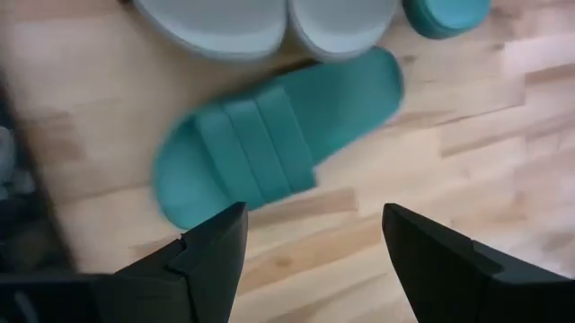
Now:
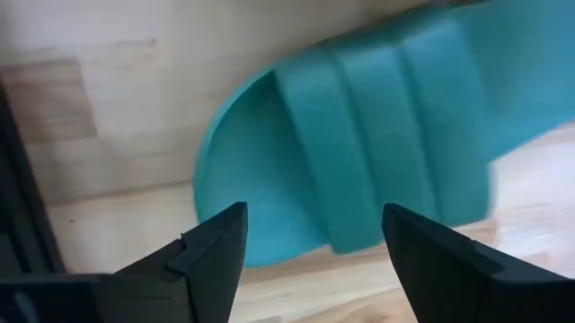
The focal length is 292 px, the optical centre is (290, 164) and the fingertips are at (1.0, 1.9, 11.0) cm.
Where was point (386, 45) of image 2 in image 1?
[249, 100]
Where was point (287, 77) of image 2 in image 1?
[202, 119]
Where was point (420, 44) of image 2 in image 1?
[266, 100]
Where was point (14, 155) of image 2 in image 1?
[35, 176]
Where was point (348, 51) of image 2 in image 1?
[230, 104]
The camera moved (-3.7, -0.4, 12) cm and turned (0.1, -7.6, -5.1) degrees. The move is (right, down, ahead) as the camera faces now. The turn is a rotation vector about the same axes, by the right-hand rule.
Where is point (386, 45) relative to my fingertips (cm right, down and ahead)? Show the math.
In image 1: (249, 100)
Lens distortion: small
Without the rotation = (249, 100) rotated by (-0.1, 7.6, 5.1) degrees = (294, 99)
Disparity in x = 294 - 386 = -92 px
Pixels from centre = 294 - 290 = 4 px
Depth = (focal length * move right - pixels from centre * move ahead) / disparity = (292 * (-3.7) - 4 * 12) / (-92) = (-1080.4 - 48) / (-92) = -1128.4 / (-92) = 12.3 cm
Right of the camera = (x - centre x) * depth / focal length = (386 - 290) * 12.3 / 292 = 4.0 cm
Down from the camera = (y - centre y) * depth / focal length = (45 - 164) * 12.3 / 292 = -5.0 cm
From the fingertips = (right, down, depth) - fingertips = (4.0, -5.0, 12.3) - (1.0, 1.9, 11.0) = (3.0, -6.9, 1.3) cm
Between the fingers? no
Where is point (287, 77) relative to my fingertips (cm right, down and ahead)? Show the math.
In image 1: (202, 119)
Lens distortion: small
Without the rotation = (202, 119) rotated by (-0.1, 7.6, 5.1) degrees = (247, 115)
Disparity in x = 247 - 287 = -40 px
Pixels from centre = 247 - 290 = -43 px
Depth = (focal length * move right - pixels from centre * move ahead) / disparity = (292 * (-3.7) - (-43) * 12) / (-40) = (-1080.4 - (-516)) / (-40) = -564.4 / (-40) = 14.1 cm
Right of the camera = (x - centre x) * depth / focal length = (287 - 290) * 14.1 / 292 = -0.1 cm
Down from the camera = (y - centre y) * depth / focal length = (77 - 164) * 14.1 / 292 = -4.2 cm
From the fingertips = (right, down, depth) - fingertips = (-0.1, -4.2, 14.1) - (1.0, 1.9, 11.0) = (-1.1, -6.1, 3.1) cm
Between the fingers? no
